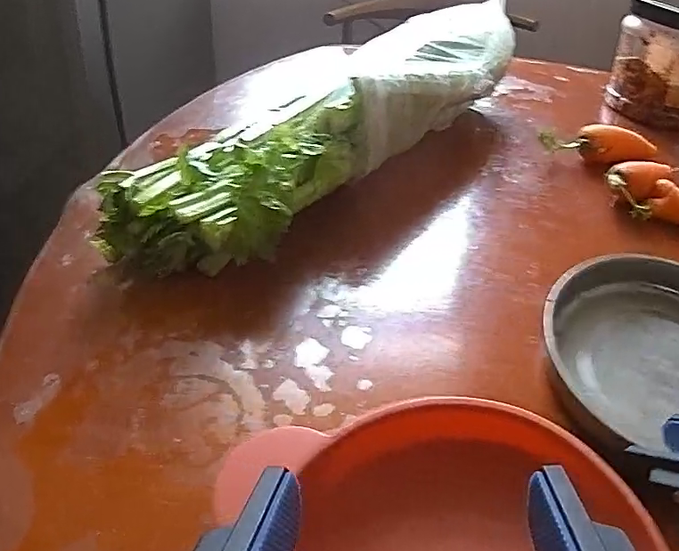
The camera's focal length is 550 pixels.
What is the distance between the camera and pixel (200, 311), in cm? 28.1 centimeters
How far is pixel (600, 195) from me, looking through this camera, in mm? 380 millimeters
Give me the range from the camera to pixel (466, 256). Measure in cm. 31.5 centimeters
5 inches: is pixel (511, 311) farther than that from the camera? yes
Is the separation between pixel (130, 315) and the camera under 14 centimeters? no
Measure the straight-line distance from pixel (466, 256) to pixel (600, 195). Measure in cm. 14.8 centimeters
